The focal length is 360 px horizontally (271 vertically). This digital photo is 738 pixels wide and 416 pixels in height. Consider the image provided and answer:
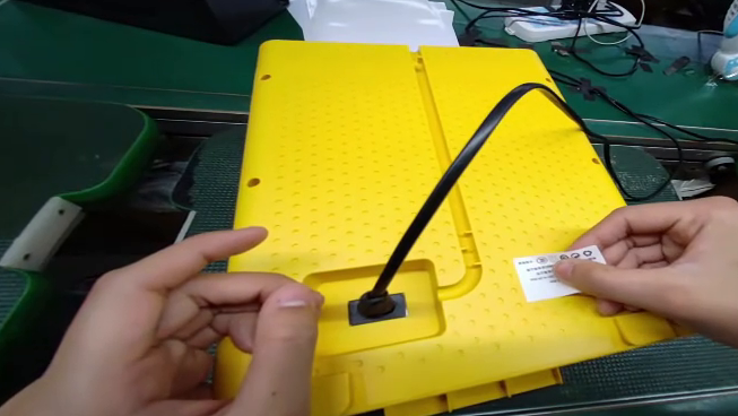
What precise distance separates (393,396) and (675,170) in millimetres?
757

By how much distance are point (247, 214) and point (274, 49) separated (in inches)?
7.22

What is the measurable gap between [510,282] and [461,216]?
56 mm

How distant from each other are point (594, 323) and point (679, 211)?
3.35 inches

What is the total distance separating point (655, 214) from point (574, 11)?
643mm

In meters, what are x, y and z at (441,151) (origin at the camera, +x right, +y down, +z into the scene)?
(0.046, -0.049, 0.234)

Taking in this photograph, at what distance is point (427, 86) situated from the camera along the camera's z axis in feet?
0.887

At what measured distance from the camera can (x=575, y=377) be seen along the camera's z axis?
30.1 cm

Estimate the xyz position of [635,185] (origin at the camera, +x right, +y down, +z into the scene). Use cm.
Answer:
(34.8, -3.7, 40.2)

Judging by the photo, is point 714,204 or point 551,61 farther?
point 551,61

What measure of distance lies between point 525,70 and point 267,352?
30.6 cm

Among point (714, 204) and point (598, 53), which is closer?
point (714, 204)

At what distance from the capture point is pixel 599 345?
0.156 meters

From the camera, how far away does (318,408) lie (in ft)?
0.519

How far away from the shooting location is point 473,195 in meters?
0.211

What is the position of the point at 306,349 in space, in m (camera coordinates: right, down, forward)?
(-0.018, 0.063, 0.141)

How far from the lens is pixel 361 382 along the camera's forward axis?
166mm

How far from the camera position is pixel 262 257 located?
0.671ft

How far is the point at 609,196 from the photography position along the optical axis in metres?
0.203

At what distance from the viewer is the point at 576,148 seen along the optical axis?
0.226 meters
